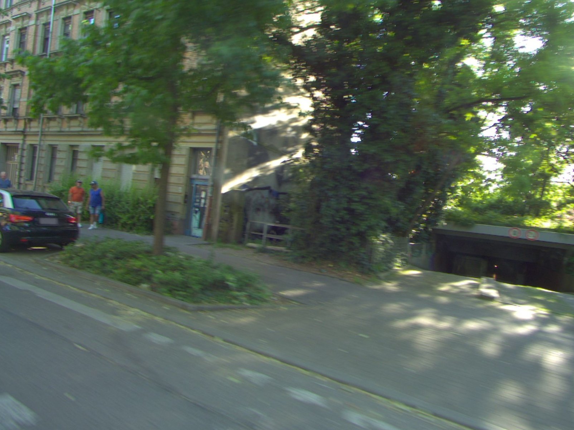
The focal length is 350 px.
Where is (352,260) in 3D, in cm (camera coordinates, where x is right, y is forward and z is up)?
(206, 1091, -138)

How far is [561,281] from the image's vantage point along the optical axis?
18680 millimetres

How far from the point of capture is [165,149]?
703 centimetres

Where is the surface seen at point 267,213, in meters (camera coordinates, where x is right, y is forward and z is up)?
(-0.88, 16.56, 0.04)

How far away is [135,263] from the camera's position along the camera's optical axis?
6.76m

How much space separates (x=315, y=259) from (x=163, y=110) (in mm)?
6915

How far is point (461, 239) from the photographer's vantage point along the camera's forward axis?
84.0ft

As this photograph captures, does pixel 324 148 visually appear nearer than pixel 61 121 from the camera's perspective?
Yes

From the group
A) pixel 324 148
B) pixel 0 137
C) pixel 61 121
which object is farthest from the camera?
pixel 0 137

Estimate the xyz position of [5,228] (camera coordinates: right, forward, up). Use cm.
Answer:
(-619, 814, -30)

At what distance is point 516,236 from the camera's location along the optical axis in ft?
62.0

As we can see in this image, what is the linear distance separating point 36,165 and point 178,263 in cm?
1833

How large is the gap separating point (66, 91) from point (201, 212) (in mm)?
8118

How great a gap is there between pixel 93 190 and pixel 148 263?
8.65 meters

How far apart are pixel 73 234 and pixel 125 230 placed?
16.5 ft

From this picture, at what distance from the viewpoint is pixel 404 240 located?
45.9 feet

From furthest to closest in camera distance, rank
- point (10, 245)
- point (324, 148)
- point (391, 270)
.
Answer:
point (391, 270), point (324, 148), point (10, 245)

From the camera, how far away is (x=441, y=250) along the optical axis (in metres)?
26.0

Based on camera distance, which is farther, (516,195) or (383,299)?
(516,195)

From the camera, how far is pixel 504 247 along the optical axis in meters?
28.1

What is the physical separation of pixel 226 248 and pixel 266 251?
150cm

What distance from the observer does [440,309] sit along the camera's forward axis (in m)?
7.30

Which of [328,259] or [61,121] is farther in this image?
[61,121]
